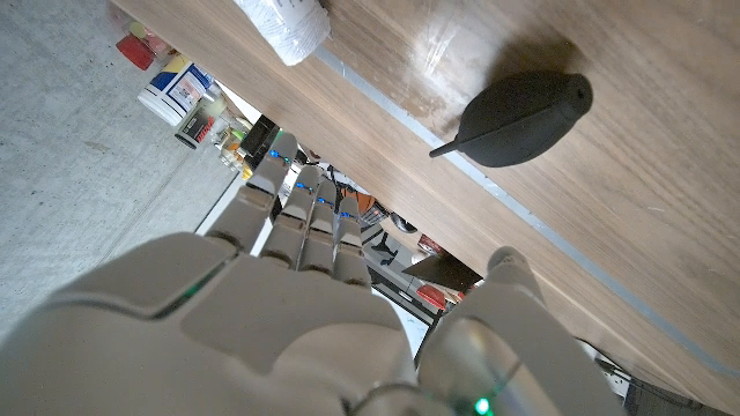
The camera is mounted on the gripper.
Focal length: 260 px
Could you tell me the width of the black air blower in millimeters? 47 mm.
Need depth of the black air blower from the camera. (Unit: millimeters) 136 mm.
